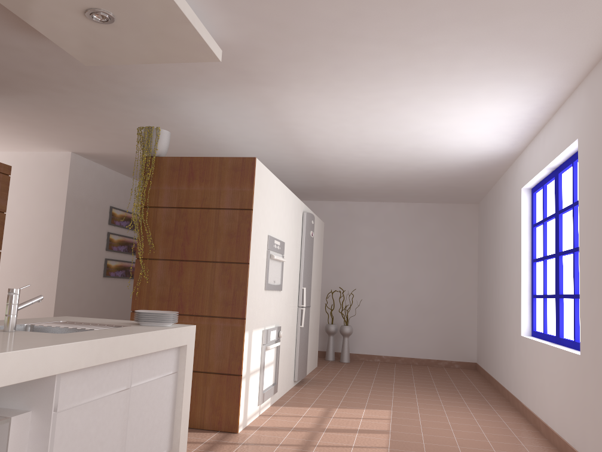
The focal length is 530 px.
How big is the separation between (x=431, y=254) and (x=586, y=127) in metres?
4.95

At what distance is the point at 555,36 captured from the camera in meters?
2.95

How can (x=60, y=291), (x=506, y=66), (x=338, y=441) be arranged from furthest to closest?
(x=60, y=291), (x=338, y=441), (x=506, y=66)

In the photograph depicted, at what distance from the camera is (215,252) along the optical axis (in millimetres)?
3944

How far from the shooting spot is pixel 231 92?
406 cm

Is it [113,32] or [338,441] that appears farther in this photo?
[338,441]

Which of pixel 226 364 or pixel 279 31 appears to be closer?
pixel 279 31

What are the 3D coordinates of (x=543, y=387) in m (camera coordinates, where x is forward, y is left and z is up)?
(4.25, -1.94, -1.29)

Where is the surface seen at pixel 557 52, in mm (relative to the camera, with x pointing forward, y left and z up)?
(3135, -1515, 1024)

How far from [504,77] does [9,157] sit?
5.65 meters

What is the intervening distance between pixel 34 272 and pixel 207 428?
11.4 ft

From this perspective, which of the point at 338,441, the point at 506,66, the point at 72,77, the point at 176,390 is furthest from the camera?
the point at 72,77

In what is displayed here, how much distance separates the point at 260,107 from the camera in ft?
14.3

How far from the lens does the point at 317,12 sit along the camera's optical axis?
2832mm

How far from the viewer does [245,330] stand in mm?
3853

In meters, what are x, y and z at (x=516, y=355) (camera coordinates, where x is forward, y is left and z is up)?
(5.27, -2.14, -1.28)

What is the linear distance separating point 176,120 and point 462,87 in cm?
252

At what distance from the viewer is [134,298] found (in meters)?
4.02

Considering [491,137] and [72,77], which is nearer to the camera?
[72,77]

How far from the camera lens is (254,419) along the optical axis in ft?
13.7

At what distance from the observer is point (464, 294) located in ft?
26.5

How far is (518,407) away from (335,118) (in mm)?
3225

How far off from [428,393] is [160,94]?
4.09 m
